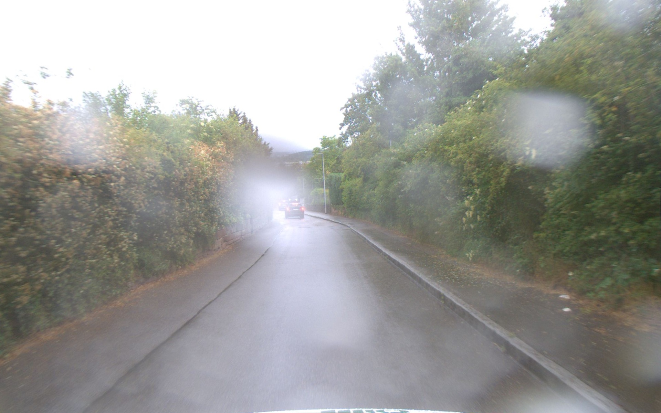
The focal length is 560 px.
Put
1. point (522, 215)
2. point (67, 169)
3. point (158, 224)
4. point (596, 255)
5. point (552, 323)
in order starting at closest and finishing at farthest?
point (67, 169) < point (552, 323) < point (596, 255) < point (522, 215) < point (158, 224)

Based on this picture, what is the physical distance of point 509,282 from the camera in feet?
30.9

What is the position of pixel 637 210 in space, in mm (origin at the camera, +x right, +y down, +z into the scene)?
(3594, 88, 6620)

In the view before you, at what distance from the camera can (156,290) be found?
34.3 feet

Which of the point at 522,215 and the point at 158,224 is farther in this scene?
the point at 158,224

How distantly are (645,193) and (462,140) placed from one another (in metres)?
4.29

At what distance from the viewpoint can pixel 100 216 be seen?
7.70m

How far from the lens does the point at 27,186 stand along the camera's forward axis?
520 centimetres

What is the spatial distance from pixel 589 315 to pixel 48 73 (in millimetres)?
6284

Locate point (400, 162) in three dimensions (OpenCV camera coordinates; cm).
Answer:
(238, -141, 2036)

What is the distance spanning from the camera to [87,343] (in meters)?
6.32

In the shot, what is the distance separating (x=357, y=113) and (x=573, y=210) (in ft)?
91.2

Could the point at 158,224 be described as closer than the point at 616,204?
No

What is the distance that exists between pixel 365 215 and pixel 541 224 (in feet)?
97.1

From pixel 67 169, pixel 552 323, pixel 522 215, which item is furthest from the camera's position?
pixel 522 215

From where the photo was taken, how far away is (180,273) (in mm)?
12941

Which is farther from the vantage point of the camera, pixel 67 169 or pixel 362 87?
pixel 362 87

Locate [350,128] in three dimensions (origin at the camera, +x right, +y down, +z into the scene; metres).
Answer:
(1.03, -4.83, 37.72)

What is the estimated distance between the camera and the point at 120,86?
35.3ft

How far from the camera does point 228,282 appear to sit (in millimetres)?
11685

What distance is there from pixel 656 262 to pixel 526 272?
3314 mm

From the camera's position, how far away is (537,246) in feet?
31.4

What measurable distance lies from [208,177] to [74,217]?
20.8 feet
